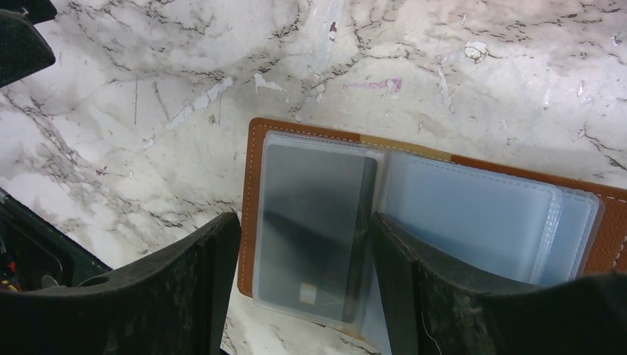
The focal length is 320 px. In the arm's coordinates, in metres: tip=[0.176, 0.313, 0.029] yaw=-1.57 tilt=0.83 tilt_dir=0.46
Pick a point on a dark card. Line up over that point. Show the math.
Dark card: pixel (313, 214)
Spot straight below the gripper: (309, 217)
Gap right in the picture ≈ 0.002 m
Gap up in the picture ≈ 0.002 m
Picture right, in the arm's axes = (cos(yaw), sin(yaw)) = (cos(-1.57), sin(-1.57)) = (0.001, -1.000)
Picture up, in the arm's axes = (-sin(yaw), cos(yaw)) = (1.000, 0.001)
Move = gap right * picture right + gap up * picture up = 0.002 * (0.001, -1.000) + 0.002 * (1.000, 0.001) = (0.002, -0.002) m
Target = tip + move = (0.176, 0.313) + (0.002, -0.002) = (0.178, 0.311) m
Distance to move = sqrt(0.002^2 + (-0.002)^2) = 0.003 m
Lined up to begin with (within 0.02 m)? 0.003 < 0.02, so yes
